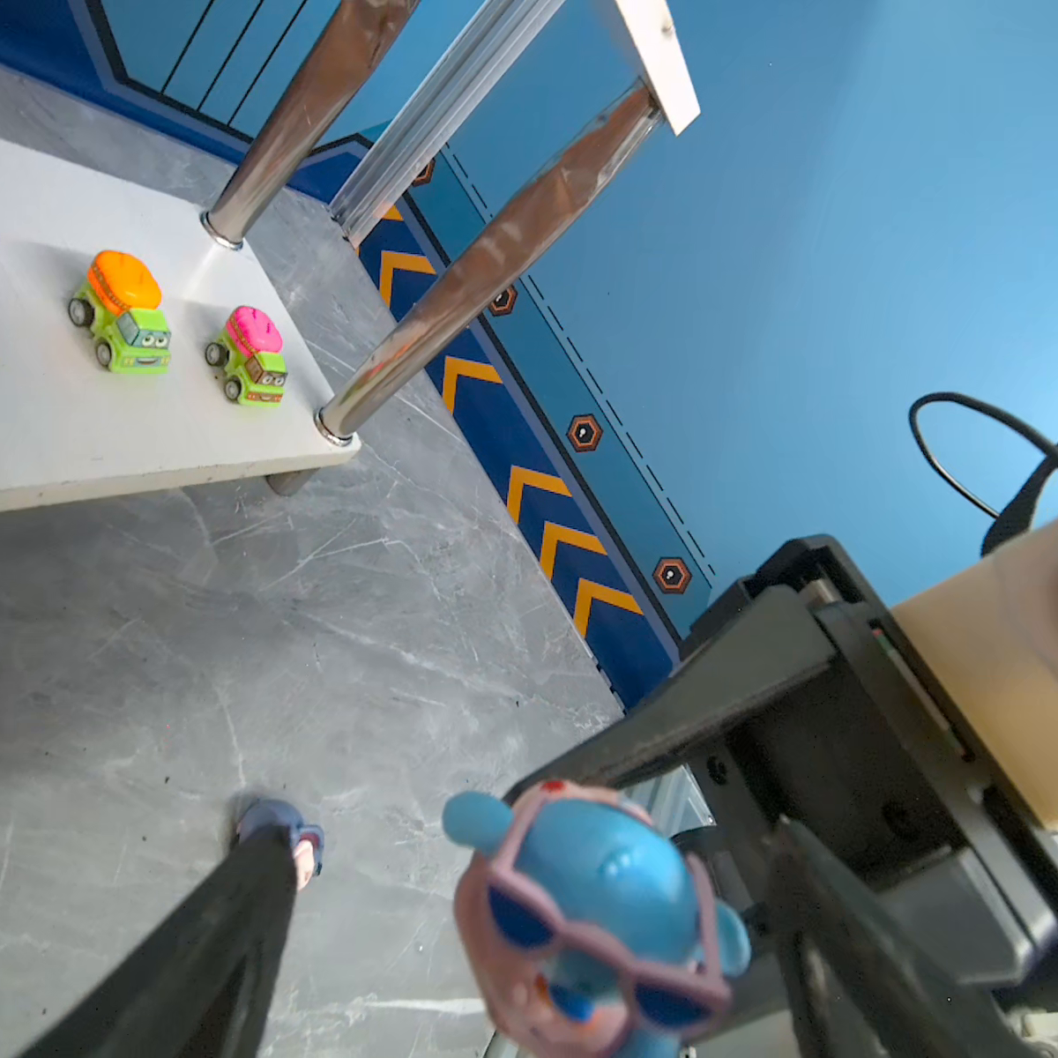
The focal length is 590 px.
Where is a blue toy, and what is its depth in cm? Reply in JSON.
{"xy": [567, 909], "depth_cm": 8.3}
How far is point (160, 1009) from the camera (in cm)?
6.1
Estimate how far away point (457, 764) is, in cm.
44.3
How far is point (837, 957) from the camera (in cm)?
7.7
